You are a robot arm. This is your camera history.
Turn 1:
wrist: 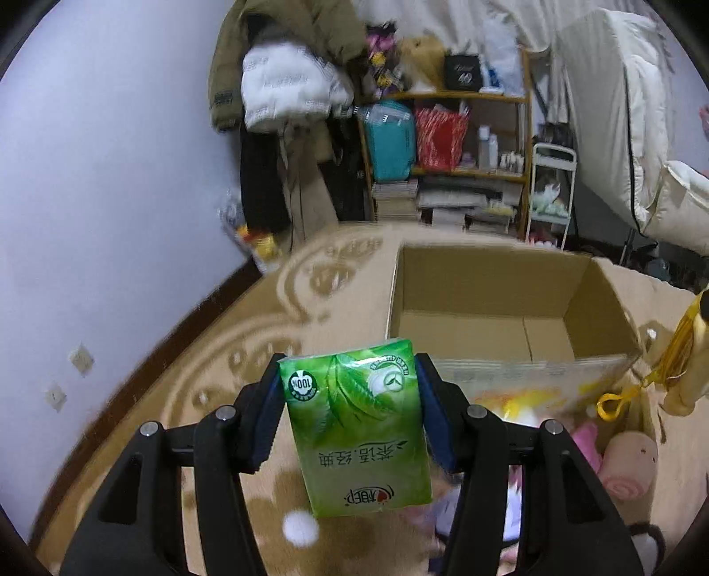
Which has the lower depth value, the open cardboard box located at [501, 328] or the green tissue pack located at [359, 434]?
The green tissue pack, by the look of it.

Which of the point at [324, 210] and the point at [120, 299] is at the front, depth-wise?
That's the point at [120, 299].

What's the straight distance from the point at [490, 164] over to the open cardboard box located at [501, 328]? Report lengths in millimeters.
957 mm or so.

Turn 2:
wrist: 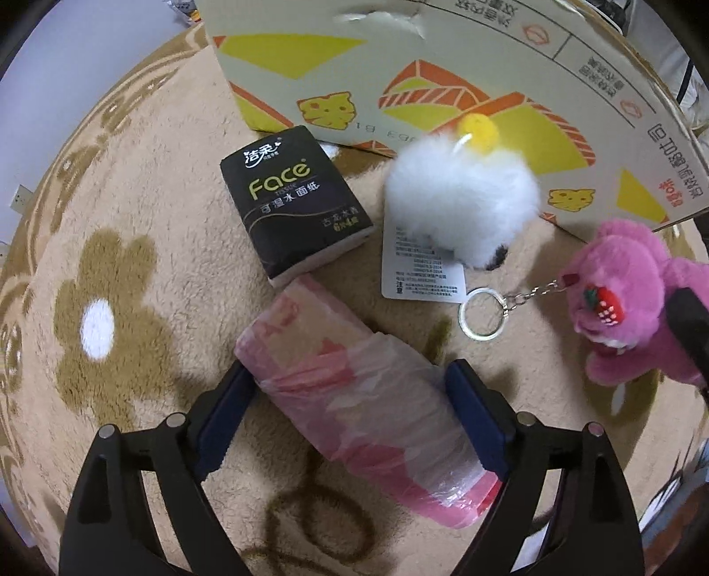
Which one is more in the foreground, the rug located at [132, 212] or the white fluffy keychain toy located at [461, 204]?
The closer one is the white fluffy keychain toy.

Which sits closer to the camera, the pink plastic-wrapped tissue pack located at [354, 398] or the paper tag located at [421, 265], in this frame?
I'd say the pink plastic-wrapped tissue pack.

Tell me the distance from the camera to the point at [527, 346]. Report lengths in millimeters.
Its depth is about 115 mm.

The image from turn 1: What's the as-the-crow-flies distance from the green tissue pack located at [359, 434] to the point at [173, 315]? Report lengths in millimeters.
I get 1188 mm.

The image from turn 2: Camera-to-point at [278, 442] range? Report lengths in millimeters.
Roughly 103 mm.

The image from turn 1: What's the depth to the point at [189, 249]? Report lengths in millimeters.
Looks like 1009 mm.

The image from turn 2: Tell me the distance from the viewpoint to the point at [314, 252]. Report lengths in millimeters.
Somewhere near 99 mm.

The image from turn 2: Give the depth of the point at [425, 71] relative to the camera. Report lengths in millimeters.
68 mm.

